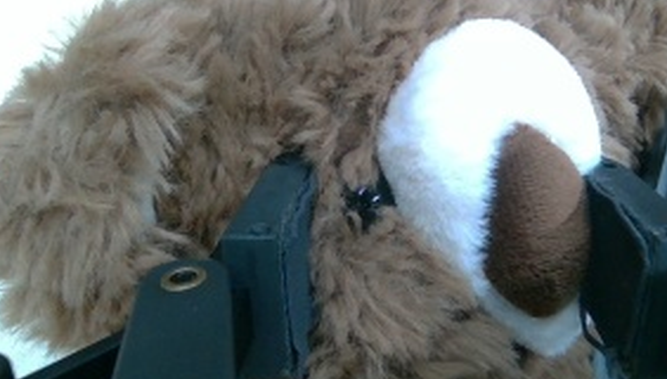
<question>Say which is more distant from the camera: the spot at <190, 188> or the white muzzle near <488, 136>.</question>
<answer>The spot at <190, 188> sits farther back.</answer>
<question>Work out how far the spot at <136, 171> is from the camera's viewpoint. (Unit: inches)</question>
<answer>It's 4.5 in away.</answer>
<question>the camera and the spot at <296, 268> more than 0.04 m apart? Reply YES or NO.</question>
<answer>YES</answer>
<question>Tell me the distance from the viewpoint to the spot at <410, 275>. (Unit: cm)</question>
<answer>10.9 cm from the camera.</answer>
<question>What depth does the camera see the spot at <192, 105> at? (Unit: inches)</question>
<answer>Depth: 4.6 in.</answer>
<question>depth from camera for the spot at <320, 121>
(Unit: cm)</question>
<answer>The spot at <320, 121> sits about 11.4 cm away.</answer>
